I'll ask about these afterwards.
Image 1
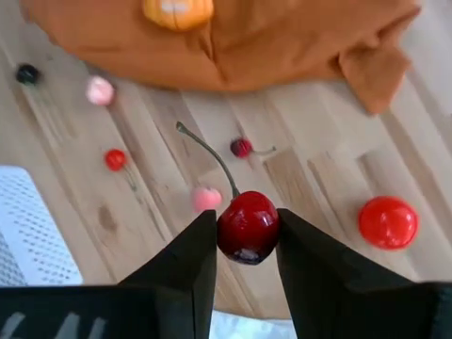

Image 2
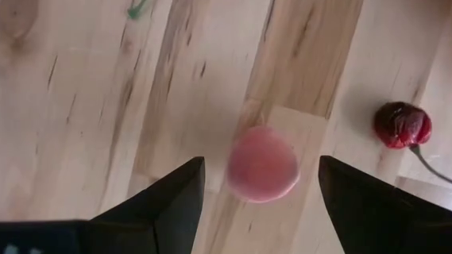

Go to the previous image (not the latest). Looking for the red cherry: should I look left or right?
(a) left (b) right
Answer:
(a)
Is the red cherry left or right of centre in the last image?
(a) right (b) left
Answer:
(a)
